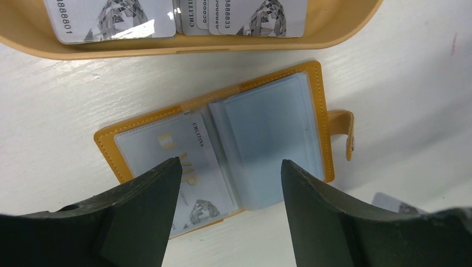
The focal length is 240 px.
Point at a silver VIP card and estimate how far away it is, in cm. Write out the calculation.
Position in the image: (87, 20)
Edge pixels: (51, 21), (174, 21)
Span in the image = 174 - 51 = 123 px
Real span: about 5.5 cm
Distance from the camera = focal length * real span / span in the image = 240 * 5.5 / 123 = 10.7 cm
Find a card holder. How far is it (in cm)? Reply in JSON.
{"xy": [261, 122], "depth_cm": 16.5}
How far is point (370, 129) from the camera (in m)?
0.20
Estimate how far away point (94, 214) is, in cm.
6.4
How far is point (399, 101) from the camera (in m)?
0.20
